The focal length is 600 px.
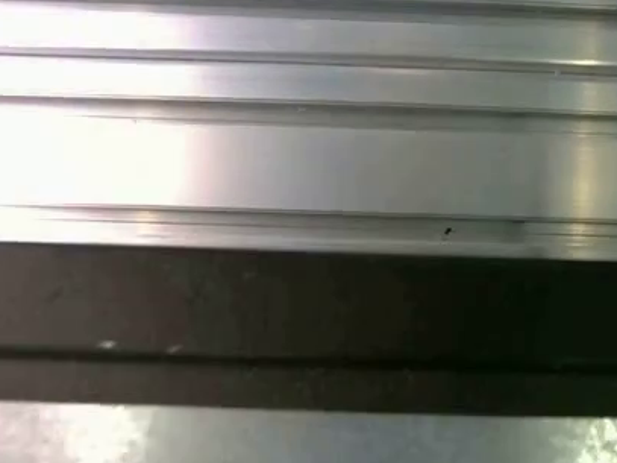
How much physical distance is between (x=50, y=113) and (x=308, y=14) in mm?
99

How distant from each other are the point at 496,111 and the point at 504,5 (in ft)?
0.13

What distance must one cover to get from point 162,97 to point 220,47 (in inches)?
1.08

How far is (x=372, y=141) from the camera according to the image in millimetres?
214

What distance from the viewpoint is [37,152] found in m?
0.23

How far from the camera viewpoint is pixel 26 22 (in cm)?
22.7

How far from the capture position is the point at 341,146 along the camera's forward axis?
21.5 cm

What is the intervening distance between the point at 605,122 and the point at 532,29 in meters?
0.04

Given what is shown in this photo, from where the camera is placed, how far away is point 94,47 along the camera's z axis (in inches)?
8.84

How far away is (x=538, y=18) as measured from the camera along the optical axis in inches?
8.24

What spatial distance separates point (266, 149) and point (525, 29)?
10.3cm

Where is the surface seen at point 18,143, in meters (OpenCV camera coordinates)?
(-0.102, -0.031, 0.226)

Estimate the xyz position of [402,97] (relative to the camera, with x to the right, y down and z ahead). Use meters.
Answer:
(0.034, -0.048, 0.213)

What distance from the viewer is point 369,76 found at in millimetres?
215

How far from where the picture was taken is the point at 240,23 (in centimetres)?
22.1

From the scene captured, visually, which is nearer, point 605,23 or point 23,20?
point 605,23

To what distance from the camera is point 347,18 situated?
8.56 inches

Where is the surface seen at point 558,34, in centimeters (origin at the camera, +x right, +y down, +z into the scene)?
(9.0, -7.1, 20.8)

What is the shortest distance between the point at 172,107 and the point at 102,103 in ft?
0.08
